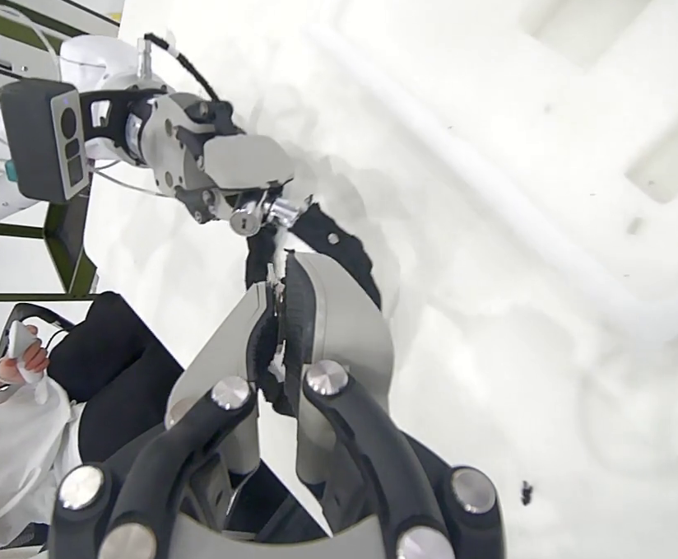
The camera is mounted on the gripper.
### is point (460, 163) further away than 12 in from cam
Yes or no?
no

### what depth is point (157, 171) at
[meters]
0.302 m

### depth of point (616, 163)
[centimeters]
19.6 cm

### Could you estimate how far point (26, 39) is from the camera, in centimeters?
72.1 cm

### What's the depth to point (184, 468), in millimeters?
67 mm

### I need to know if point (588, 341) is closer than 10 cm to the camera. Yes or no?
no

